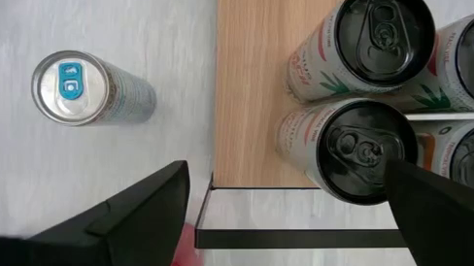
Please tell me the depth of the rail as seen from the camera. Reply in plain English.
It's roughly 0.177 m from the lens.
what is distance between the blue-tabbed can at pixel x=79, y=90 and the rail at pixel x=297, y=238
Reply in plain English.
About 0.171 m, straight-line.
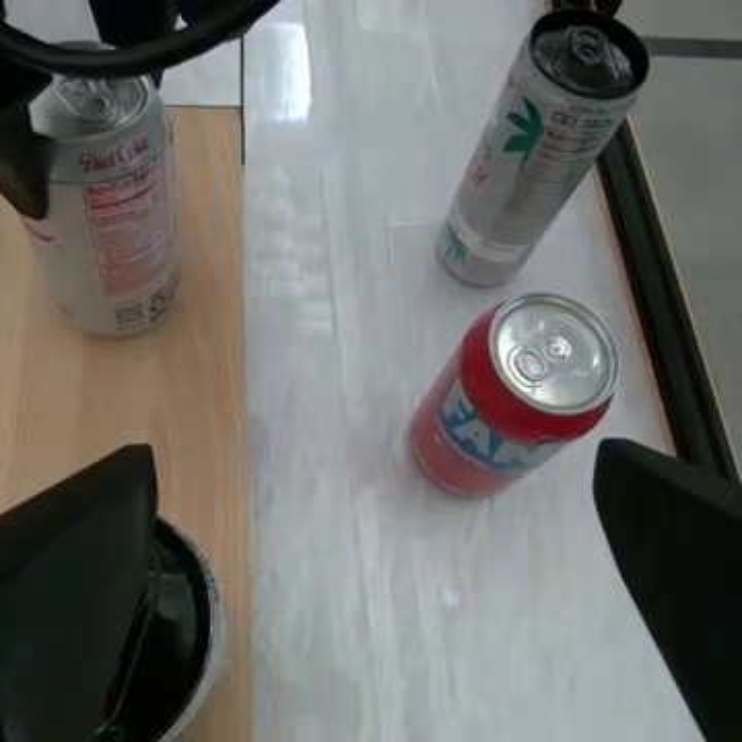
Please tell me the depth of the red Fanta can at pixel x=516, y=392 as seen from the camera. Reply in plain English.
It's roughly 0.262 m from the lens.
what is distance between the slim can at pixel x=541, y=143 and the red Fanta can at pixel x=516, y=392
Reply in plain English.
About 0.129 m, straight-line.
